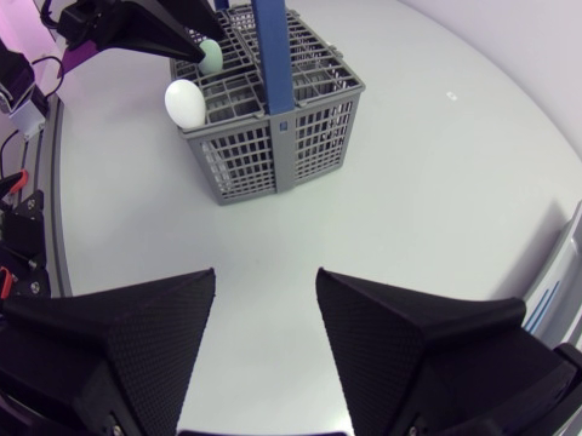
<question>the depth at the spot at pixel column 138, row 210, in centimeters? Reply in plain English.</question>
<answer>The spot at pixel column 138, row 210 appears at a camera distance of 28.8 centimetres.</answer>
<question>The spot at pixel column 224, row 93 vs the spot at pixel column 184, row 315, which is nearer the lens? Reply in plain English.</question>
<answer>The spot at pixel column 224, row 93 and the spot at pixel column 184, row 315 differ in depth, and the closer of them is the spot at pixel column 184, row 315.</answer>
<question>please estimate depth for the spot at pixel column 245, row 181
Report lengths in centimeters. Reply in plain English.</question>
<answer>The spot at pixel column 245, row 181 is at a depth of 25.8 centimetres.</answer>
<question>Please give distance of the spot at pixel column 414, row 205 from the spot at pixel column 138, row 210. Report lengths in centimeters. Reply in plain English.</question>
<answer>Going straight from the spot at pixel column 414, row 205 to the spot at pixel column 138, row 210 covers 31.5 centimetres.</answer>
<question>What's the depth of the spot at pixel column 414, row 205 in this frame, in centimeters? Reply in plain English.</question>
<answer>From the lens, the spot at pixel column 414, row 205 is about 28.7 centimetres away.</answer>
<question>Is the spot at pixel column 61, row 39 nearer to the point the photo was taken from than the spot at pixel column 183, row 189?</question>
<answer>no</answer>
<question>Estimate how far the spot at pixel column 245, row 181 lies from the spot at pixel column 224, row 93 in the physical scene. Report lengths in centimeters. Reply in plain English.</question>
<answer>The 3D distance between the spot at pixel column 224, row 93 and the spot at pixel column 245, row 181 comes to 8.9 centimetres.</answer>
